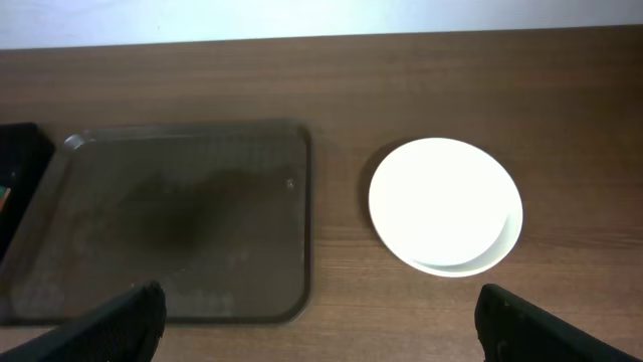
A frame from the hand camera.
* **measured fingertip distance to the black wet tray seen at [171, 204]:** 17 inches
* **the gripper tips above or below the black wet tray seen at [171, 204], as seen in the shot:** below
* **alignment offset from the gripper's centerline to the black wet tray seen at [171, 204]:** 8 inches left / 6 inches down
